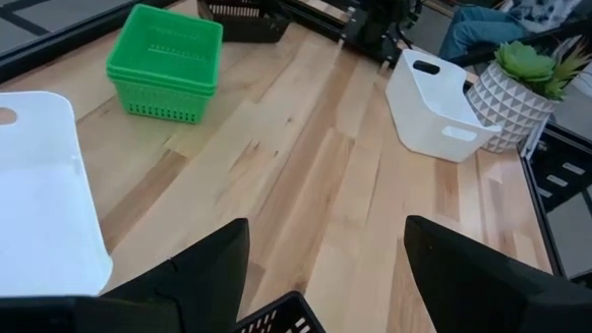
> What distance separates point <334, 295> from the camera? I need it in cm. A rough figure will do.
Around 33 cm.
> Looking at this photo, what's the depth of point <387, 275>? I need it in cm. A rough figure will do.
Around 36 cm.
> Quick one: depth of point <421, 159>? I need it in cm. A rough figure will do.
Around 54 cm.
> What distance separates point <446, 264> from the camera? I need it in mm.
Around 80 mm.
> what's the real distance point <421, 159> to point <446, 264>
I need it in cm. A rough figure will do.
Around 49 cm.
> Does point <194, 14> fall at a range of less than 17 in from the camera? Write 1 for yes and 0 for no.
0
